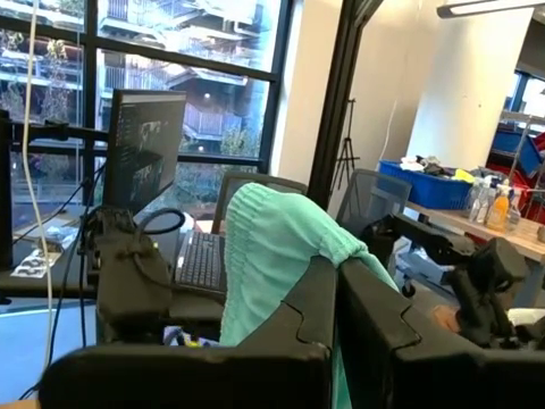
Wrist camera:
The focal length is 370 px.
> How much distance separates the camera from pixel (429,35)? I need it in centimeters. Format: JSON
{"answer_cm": 301}
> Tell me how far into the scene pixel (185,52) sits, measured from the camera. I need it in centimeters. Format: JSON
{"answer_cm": 296}
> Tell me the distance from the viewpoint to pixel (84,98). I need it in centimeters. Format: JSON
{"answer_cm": 283}
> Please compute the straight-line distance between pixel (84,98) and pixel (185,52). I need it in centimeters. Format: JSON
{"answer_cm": 84}
